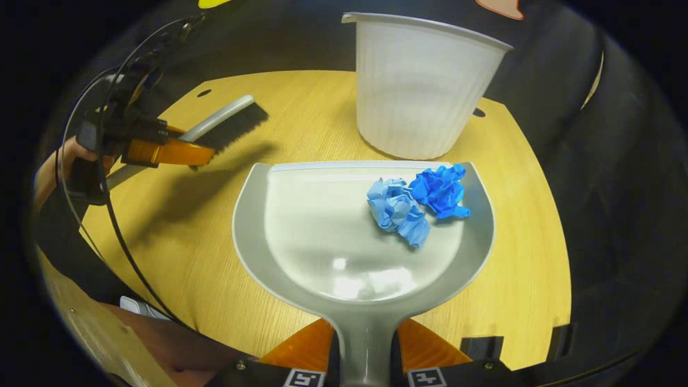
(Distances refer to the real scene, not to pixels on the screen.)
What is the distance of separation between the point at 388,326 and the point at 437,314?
102 mm

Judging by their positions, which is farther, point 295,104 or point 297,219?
point 295,104

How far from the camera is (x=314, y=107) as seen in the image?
1.210ft

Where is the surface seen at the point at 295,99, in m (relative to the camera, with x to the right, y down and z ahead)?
(-0.096, -0.210, 0.391)

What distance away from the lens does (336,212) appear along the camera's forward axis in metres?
0.19

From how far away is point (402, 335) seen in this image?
9.5cm

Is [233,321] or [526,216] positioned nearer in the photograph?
[233,321]

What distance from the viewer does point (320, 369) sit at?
6.8 centimetres

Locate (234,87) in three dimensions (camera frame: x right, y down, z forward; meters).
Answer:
(-0.285, -0.316, 0.463)

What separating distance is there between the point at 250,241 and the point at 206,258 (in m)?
0.11

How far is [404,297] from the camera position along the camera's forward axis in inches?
5.36

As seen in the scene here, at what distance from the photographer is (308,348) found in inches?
3.34

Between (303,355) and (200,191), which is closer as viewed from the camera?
(303,355)

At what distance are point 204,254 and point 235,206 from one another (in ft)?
0.38

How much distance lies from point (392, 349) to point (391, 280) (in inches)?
2.72

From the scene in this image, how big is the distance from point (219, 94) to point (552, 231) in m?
0.75

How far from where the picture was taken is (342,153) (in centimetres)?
29.4

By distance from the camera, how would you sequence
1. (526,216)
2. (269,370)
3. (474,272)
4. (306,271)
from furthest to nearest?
1. (526,216)
2. (306,271)
3. (474,272)
4. (269,370)

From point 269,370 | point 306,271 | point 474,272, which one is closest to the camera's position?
point 269,370

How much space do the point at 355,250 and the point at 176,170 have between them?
333mm

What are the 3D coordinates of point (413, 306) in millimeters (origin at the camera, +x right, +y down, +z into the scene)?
(42, 79, 117)

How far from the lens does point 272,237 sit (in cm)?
17.6

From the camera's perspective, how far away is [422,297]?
0.13 m
